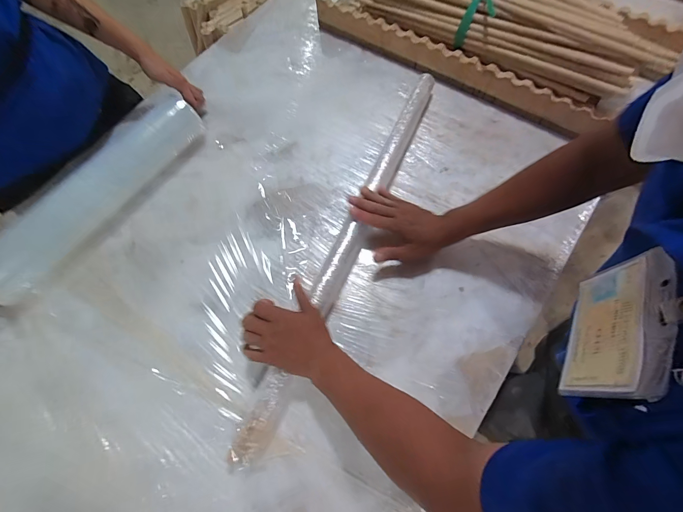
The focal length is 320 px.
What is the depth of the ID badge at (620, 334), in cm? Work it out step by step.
Opposite edges: (655, 247), (623, 399)
Physical size ≈ 10.4 cm
Size in pixels = √((655 − 623)² + (399 − 247)²) = 155 px
Depth = focal length × physical size ÷ size in pixels = 320 × 10.4 ÷ 155 = 21.5 cm
